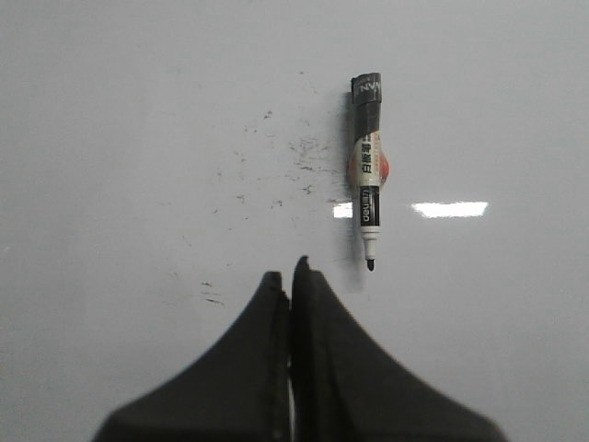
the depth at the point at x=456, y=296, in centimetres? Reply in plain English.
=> Somewhere near 34cm.
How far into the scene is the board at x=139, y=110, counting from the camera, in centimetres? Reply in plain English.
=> I'd say 34cm.
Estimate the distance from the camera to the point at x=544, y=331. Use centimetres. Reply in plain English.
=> Around 33cm.
